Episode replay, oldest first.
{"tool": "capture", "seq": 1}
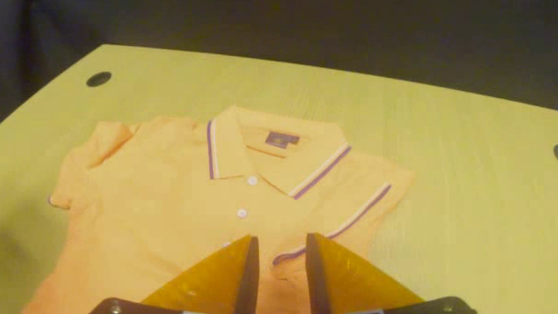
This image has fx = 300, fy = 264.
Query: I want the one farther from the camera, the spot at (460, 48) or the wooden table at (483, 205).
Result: the spot at (460, 48)
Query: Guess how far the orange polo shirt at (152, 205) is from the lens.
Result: 29 cm
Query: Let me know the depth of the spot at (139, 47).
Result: 60 cm
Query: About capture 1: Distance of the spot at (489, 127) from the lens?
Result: 40 cm
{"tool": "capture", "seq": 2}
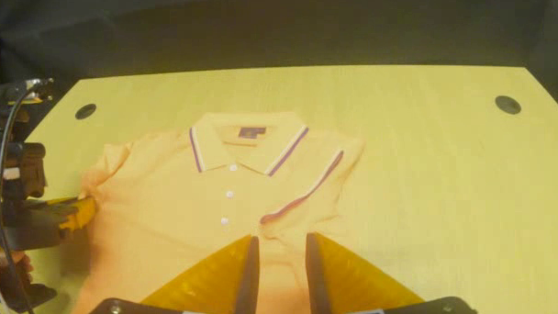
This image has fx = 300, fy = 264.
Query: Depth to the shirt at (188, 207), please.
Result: 35 cm
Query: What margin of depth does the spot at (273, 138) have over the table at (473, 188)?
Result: 11 cm
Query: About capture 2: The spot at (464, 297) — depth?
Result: 23 cm
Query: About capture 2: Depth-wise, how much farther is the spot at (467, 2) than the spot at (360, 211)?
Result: 7 cm
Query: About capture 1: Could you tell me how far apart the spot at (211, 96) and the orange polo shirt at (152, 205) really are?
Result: 23 cm
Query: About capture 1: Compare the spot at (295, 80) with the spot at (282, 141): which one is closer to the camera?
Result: the spot at (282, 141)
